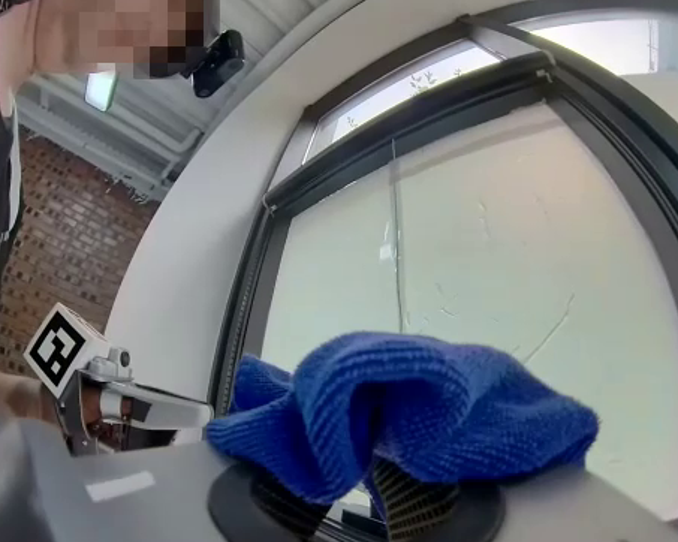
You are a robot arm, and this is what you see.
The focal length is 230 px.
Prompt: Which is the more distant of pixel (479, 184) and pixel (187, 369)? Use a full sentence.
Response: Between pixel (479, 184) and pixel (187, 369), the object deeper in the scene is pixel (187, 369).

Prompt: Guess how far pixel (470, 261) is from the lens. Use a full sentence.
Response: Pixel (470, 261) lies at roughly 31.4 cm from the camera.

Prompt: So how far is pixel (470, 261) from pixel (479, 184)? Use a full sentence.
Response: The real-world distance between pixel (470, 261) and pixel (479, 184) is approximately 16.4 cm.

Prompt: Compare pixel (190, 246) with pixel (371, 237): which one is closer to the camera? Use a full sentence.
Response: Between pixel (190, 246) and pixel (371, 237), the lens is nearest to pixel (371, 237).

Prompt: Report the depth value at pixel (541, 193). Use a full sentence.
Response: Relative to the camera, pixel (541, 193) sits at a depth of 27.9 cm.

